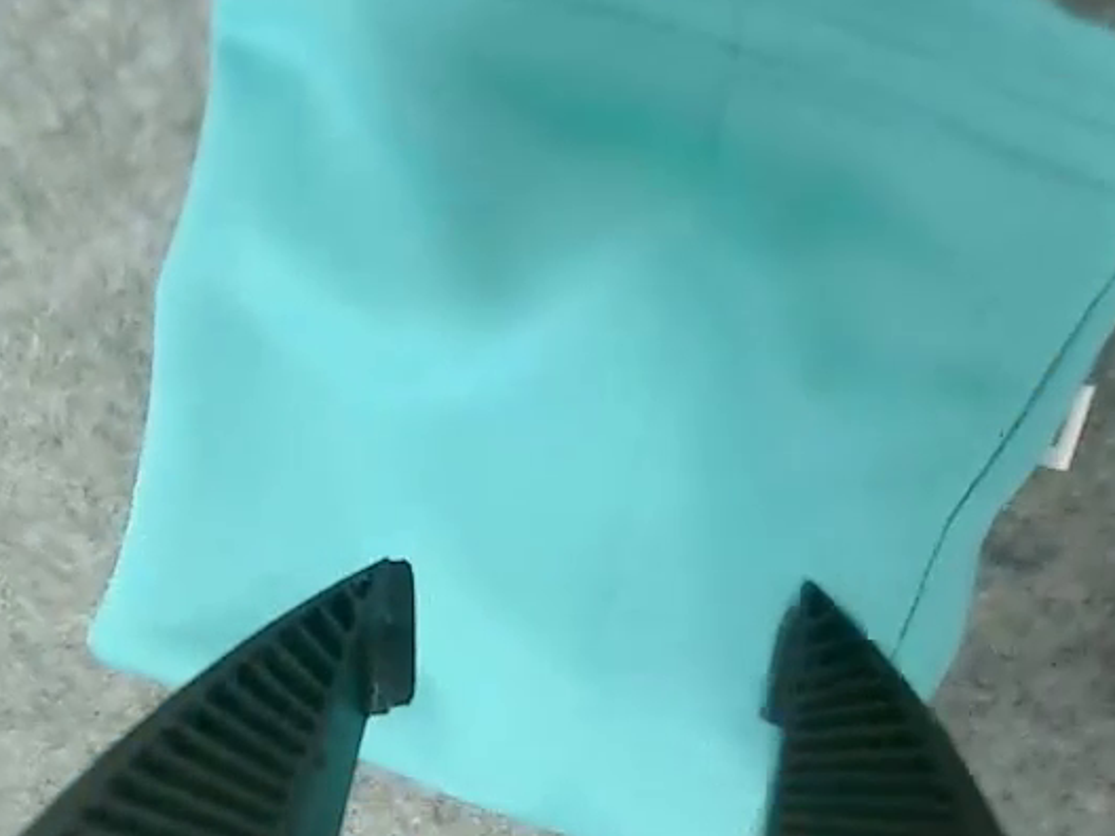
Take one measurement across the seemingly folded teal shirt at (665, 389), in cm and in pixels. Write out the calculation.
True size ≈ 16.5 cm
Edges: (157, 299), (1042, 457)
Size in pixels = √((1042 - 157)² + (457 - 299)²) = 899 px
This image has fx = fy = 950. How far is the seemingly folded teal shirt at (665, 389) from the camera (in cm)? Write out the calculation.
Distance = focal length × true size / size in pixels = 950 × 16.5 / 899 = 17.4 cm
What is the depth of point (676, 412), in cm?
16.5
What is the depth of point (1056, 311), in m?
0.154
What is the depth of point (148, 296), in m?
0.190
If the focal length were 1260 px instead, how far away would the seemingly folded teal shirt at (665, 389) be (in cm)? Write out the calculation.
Distance = focal length × true size / size in pixels = 1260 × 16.5 / 899 = 23.1 cm
